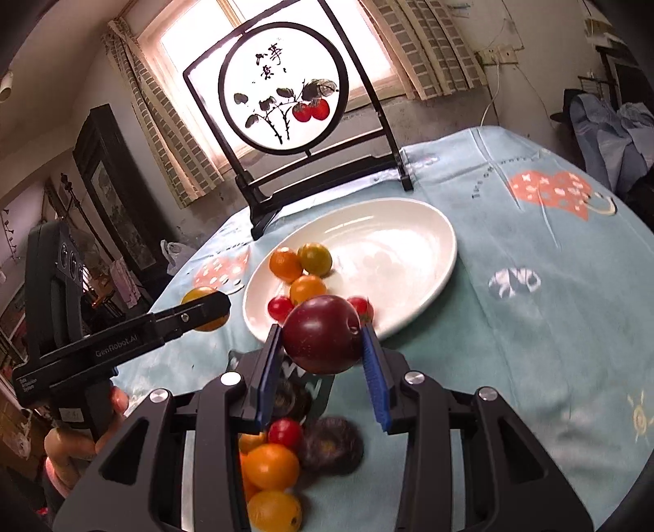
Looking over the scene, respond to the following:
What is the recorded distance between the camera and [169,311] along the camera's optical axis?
0.433ft

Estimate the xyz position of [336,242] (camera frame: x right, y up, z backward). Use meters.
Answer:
(0.018, 0.036, -0.362)

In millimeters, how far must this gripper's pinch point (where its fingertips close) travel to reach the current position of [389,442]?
93

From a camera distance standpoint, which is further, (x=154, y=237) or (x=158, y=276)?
(x=158, y=276)

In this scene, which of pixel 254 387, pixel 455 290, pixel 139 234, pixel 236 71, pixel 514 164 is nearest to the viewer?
pixel 254 387

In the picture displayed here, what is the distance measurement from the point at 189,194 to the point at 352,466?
126.1 cm

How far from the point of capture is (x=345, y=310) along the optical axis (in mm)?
118

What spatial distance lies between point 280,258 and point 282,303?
7.1 centimetres

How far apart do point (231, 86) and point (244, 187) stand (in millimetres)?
245

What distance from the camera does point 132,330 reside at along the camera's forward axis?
3.83 inches

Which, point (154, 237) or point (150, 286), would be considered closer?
point (154, 237)

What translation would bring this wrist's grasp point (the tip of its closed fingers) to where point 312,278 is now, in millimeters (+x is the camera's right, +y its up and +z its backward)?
(-13, 25, -130)

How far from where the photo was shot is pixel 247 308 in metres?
0.280

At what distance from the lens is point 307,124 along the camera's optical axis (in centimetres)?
44.3

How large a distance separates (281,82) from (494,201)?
432 millimetres

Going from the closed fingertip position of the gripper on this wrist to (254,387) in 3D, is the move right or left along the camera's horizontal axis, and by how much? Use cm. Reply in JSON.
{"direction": "left", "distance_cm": 2.5}

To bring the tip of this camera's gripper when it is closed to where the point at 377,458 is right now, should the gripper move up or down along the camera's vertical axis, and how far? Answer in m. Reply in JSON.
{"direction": "down", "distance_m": 0.091}

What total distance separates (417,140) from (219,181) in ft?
3.207

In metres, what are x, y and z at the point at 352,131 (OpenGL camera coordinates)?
(0.126, 0.590, -0.982)

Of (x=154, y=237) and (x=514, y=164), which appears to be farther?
(x=154, y=237)

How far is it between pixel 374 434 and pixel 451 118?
1.121m

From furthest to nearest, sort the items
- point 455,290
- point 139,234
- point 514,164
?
point 139,234 > point 514,164 > point 455,290

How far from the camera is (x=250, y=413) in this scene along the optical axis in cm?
6.5

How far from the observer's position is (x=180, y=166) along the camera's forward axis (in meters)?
1.025

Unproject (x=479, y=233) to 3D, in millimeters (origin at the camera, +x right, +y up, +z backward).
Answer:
(168, 36, -234)

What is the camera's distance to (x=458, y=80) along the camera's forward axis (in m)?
0.618

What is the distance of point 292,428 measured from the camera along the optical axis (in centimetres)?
15.4
